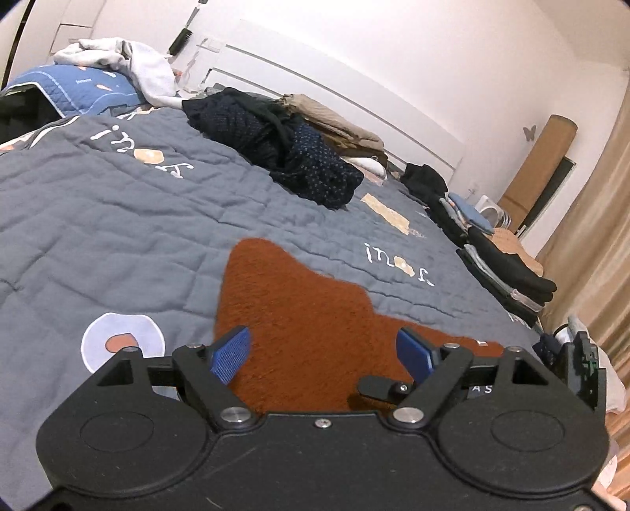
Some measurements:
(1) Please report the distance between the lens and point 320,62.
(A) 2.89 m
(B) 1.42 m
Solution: B
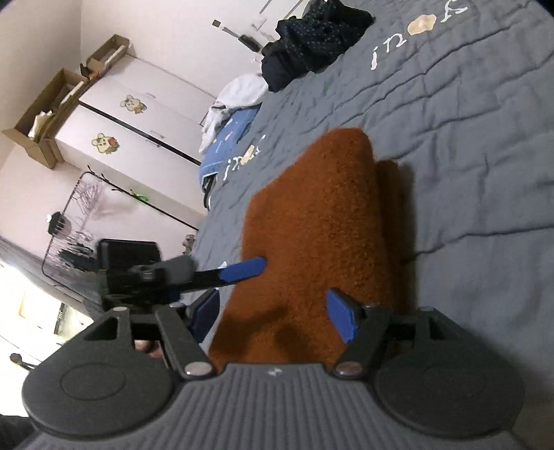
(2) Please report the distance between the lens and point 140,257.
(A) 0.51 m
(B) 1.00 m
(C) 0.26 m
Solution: C
